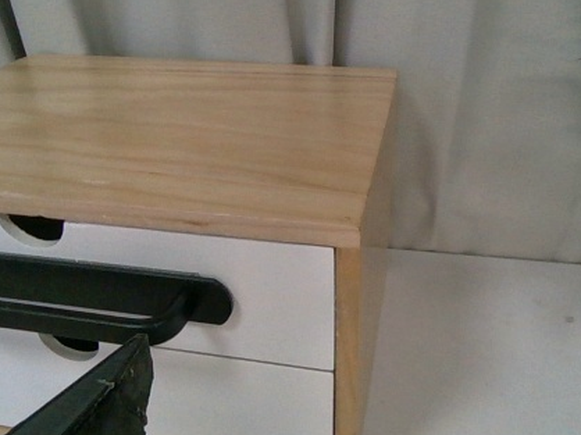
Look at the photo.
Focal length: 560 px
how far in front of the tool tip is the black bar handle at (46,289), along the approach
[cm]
Approx. 15.8 centimeters.
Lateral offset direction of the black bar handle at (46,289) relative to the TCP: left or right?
Left.
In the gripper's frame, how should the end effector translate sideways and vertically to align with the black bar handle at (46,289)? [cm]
Left: 15.5 centimeters, down: 10.6 centimeters.
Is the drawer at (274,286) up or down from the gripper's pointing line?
Down.
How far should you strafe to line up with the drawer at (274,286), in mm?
Left: 33 millimeters.
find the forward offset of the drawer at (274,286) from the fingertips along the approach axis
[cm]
Approx. 14.7 centimeters.
